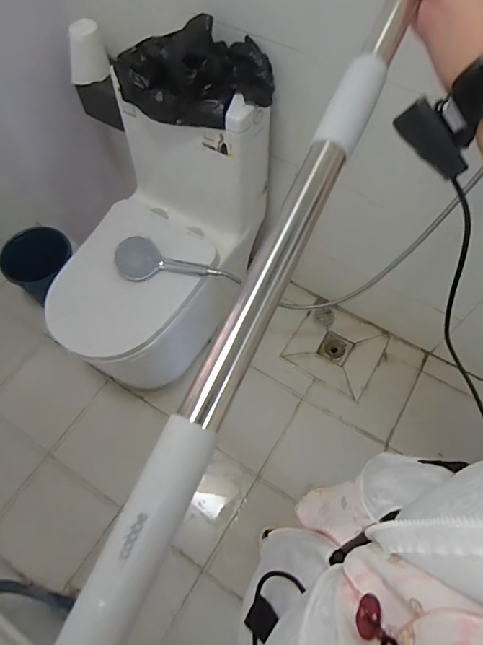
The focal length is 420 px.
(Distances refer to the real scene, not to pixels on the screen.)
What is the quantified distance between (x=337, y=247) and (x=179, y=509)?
45.65 inches

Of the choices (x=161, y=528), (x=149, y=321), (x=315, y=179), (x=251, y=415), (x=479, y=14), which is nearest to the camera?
(x=161, y=528)

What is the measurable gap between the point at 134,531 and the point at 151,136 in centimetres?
118.4

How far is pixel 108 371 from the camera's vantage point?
138.2cm

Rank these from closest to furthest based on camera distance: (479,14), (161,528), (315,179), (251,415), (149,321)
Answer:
(161,528) < (315,179) < (479,14) < (149,321) < (251,415)

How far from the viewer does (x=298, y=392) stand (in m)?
1.416

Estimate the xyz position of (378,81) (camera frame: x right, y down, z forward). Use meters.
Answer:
(0.095, -0.167, 0.292)

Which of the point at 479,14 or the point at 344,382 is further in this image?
the point at 344,382

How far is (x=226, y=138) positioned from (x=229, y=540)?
3.550 feet

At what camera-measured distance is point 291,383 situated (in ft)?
4.684

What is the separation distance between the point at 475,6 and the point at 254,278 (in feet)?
0.834

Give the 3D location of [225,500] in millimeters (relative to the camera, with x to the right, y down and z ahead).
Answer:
(-49, 532, 1262)

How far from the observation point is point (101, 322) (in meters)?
1.099

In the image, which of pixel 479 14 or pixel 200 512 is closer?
pixel 479 14

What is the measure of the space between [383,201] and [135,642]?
1.303m

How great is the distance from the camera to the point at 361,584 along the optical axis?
250 millimetres

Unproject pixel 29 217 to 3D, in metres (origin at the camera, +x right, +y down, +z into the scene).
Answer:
(-0.824, -0.409, 1.641)

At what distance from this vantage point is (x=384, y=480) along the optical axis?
1.605 feet

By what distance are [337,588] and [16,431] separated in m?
1.358

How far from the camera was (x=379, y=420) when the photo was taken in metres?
1.352

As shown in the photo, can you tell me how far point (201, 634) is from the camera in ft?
3.672

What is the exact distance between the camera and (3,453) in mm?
1294
